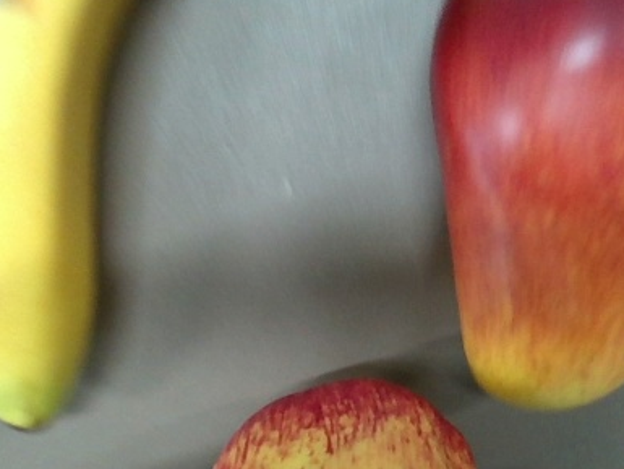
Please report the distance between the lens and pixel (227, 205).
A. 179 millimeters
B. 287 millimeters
A
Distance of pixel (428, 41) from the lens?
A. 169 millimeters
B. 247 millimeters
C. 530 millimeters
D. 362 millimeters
A
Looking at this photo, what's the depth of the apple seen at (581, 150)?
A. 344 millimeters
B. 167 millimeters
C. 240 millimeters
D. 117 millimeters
D
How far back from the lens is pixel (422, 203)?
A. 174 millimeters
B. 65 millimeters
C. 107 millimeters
A
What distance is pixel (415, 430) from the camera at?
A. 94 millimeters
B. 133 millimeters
B
